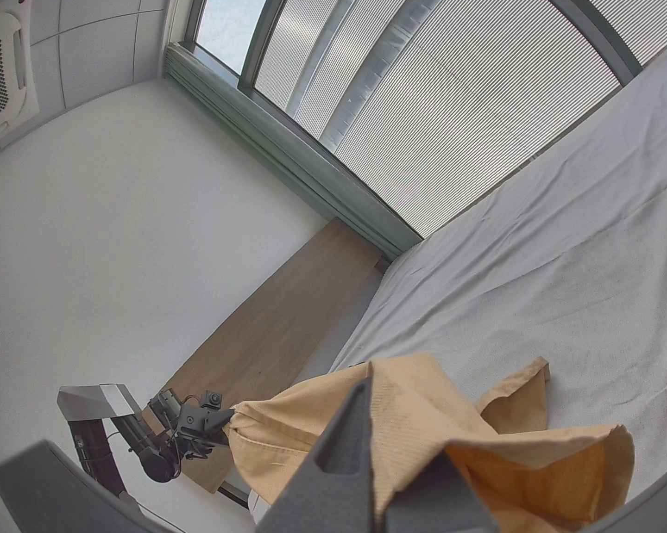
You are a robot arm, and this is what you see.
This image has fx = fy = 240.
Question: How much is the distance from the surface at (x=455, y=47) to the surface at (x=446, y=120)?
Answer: approx. 35.4 cm

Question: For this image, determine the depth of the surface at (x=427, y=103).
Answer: approx. 96.1 cm

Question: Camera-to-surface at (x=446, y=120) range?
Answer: approx. 96.1 cm

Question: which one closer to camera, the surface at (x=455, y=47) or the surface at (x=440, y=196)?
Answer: the surface at (x=455, y=47)

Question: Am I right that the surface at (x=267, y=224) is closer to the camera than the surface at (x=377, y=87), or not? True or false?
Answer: false

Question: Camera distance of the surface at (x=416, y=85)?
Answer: approx. 93.4 cm

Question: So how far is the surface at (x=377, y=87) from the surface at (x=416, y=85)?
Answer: approx. 21.2 cm

